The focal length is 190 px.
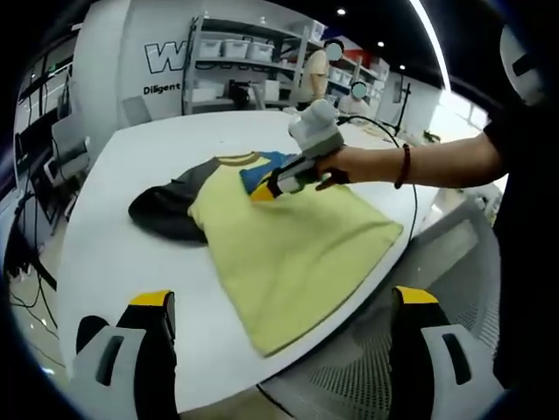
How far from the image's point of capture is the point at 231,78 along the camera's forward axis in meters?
2.248

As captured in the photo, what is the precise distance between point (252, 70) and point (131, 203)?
3048 mm

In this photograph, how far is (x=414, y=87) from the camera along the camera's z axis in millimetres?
3339

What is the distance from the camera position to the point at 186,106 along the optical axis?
199.0 centimetres

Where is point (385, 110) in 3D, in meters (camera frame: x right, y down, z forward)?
(2.852, -2.676, 3.903)

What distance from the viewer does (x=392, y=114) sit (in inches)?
150.49

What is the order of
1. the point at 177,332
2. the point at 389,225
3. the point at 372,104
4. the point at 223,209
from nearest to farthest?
the point at 177,332, the point at 223,209, the point at 389,225, the point at 372,104

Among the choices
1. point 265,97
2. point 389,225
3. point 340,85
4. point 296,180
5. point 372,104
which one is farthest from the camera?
point 372,104

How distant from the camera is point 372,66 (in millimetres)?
3254

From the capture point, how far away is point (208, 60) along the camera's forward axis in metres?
1.433

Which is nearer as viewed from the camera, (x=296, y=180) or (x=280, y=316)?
(x=280, y=316)

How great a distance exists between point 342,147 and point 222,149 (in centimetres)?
40.0

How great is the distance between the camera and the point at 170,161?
440 millimetres

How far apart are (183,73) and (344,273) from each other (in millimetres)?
2841

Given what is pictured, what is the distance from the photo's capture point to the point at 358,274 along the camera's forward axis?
0.250 metres

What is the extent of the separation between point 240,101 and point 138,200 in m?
2.200

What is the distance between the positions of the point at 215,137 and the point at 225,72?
239.0 cm

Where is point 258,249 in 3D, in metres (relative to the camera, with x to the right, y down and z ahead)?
(-0.030, 0.056, 0.263)

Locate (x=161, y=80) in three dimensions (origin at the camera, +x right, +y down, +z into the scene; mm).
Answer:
(-1573, -1710, 1638)

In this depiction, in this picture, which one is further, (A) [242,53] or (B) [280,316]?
(A) [242,53]

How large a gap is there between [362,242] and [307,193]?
159 millimetres

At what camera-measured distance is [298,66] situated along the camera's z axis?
2072 mm

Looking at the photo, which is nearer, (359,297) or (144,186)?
(359,297)
